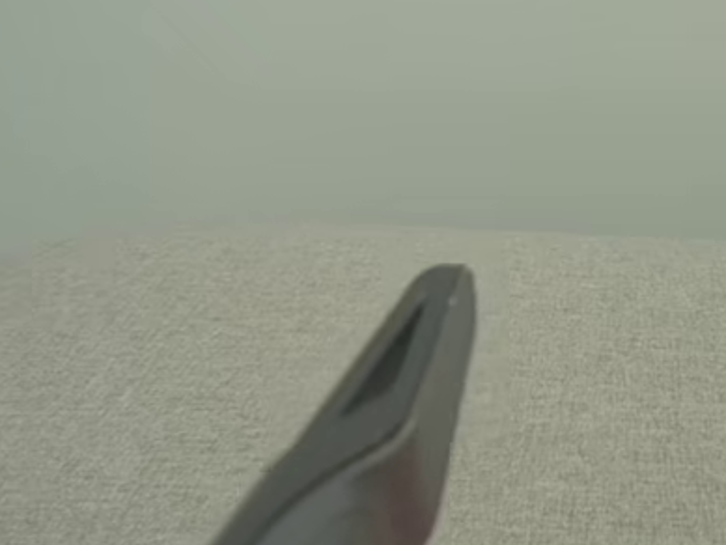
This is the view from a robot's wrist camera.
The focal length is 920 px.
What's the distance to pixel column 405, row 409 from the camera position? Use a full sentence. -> From the viewpoint of this photo, pixel column 405, row 409 is 8.4 centimetres away.
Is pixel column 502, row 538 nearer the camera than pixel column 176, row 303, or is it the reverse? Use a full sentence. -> Of pixel column 502, row 538 and pixel column 176, row 303, the camera is closer to pixel column 502, row 538.
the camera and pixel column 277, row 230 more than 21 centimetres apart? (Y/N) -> Y
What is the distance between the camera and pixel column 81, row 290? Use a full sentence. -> The distance from the camera to pixel column 81, row 290 is 44.2 centimetres.
